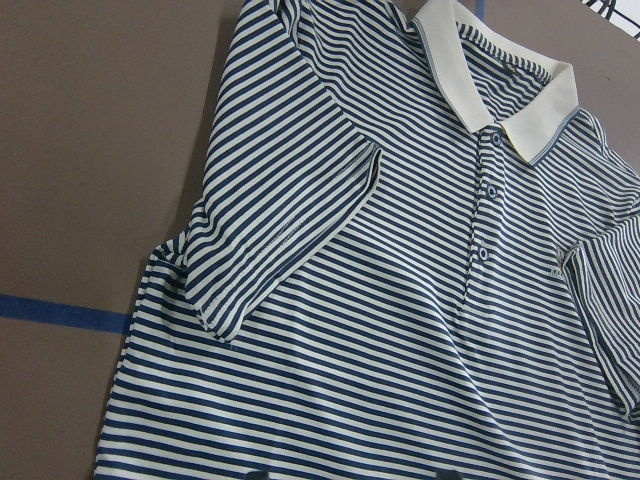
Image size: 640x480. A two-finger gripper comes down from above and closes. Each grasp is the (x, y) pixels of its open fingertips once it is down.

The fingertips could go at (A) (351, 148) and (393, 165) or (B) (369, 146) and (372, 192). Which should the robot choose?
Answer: A

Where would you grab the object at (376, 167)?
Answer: [[350, 166], [391, 172]]

